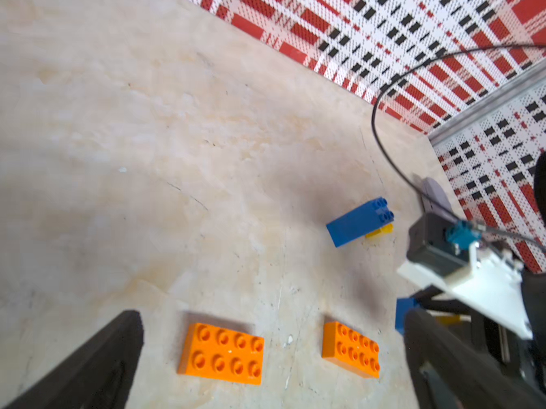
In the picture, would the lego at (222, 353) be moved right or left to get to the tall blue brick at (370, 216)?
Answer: right
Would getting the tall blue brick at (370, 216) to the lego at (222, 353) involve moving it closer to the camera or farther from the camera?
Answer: closer
